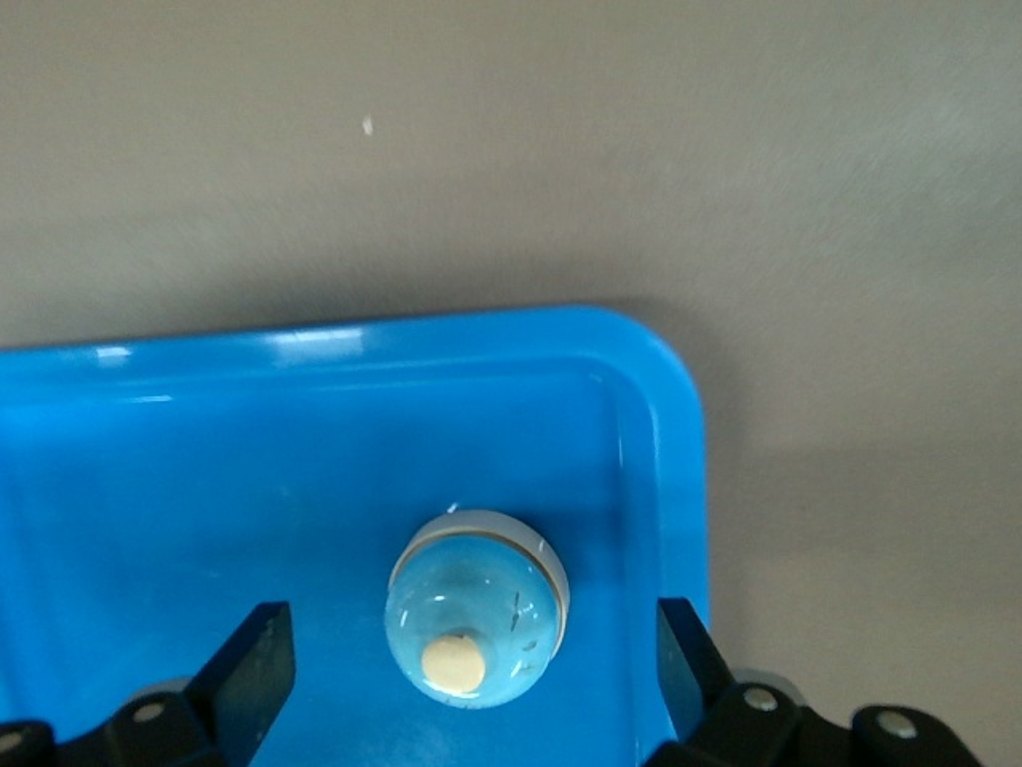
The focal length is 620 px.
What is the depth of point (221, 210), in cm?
21.6
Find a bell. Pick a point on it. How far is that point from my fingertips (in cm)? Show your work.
Where the fingertips would meet: at (474, 611), depth ~ 16.4 cm
Bell: at (476, 604), depth ~ 19.1 cm
Ahead = object depth - fingertip depth = 19.1 - 16.4 = 2.7 cm
Right of the fingertips ~ -0.1 cm
Down from the fingertips ~ 0.8 cm
Distance = sqrt(ahead**2 + right**2 + down**2) = sqrt(2.7**2 + (-0.1)**2 + 0.8**2) = 2.8 cm
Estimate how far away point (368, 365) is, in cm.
18.2
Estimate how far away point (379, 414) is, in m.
0.220
